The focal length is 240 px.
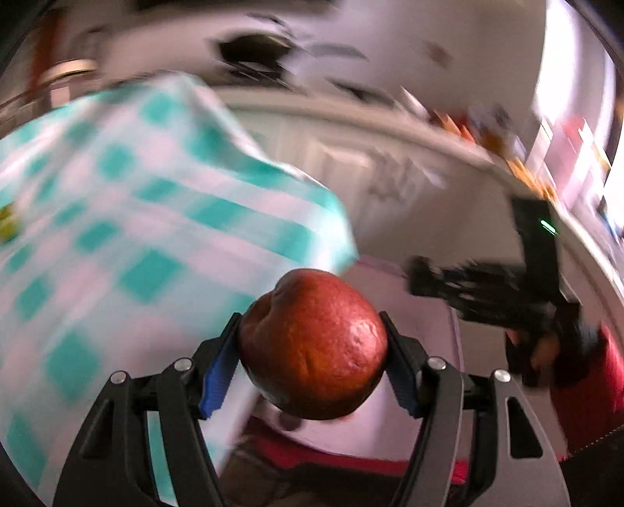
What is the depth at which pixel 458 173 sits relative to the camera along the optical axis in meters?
0.572

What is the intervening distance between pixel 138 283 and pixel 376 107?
2.296 feet

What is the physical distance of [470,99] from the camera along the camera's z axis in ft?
2.714

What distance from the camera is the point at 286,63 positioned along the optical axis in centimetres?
58.8

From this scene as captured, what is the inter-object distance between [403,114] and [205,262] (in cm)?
70.6

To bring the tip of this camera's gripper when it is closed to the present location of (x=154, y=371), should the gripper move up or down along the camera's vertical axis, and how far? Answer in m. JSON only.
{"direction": "down", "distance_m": 0.044}

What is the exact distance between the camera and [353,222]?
0.681 meters

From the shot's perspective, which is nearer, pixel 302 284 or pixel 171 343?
pixel 302 284

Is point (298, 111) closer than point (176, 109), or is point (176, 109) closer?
point (176, 109)

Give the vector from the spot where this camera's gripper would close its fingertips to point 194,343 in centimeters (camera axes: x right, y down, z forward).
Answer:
(-8.3, 2.7, 2.0)

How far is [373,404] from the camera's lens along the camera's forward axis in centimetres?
34.9

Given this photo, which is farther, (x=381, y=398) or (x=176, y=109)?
(x=381, y=398)

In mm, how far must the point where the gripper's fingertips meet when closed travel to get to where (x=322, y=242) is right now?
162

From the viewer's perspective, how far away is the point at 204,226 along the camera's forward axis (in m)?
0.250

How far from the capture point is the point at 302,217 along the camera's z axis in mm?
297

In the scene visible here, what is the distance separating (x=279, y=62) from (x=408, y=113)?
444 millimetres

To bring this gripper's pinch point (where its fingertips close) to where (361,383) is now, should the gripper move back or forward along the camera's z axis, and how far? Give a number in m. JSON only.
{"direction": "back", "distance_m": 0.053}

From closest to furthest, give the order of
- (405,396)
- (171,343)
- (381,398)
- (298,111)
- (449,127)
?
1. (405,396)
2. (171,343)
3. (381,398)
4. (298,111)
5. (449,127)

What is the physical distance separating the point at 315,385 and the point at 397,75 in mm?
1195

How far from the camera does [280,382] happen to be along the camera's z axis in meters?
0.076

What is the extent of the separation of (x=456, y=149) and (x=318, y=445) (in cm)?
74.8

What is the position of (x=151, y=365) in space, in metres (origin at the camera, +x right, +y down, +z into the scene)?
(-0.110, 0.075, 0.128)

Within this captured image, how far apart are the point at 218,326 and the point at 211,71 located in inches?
41.85

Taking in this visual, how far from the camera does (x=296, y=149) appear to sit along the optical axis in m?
0.538

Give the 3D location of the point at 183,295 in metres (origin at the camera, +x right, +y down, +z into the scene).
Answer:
(-0.105, 0.031, 0.179)

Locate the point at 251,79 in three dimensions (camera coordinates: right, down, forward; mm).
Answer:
(-186, -556, 587)

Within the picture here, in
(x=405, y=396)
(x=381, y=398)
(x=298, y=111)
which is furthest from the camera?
(x=298, y=111)
